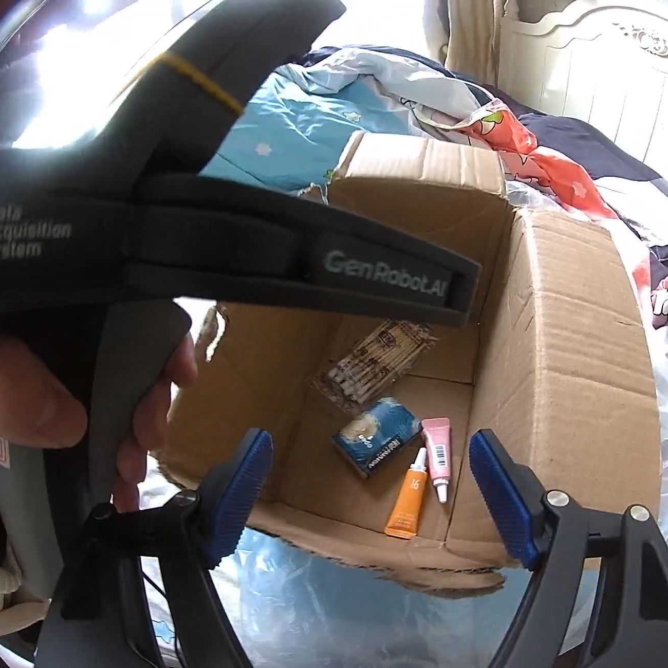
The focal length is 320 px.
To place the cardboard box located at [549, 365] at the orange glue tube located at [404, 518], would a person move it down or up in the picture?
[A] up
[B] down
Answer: B
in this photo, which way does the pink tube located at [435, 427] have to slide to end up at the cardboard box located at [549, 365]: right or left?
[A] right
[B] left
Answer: A
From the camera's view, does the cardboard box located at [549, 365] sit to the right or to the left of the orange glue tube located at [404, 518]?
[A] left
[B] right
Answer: B
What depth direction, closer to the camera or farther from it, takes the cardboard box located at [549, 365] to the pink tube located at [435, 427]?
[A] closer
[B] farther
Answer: B
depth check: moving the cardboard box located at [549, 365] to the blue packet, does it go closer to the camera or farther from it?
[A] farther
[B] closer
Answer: A
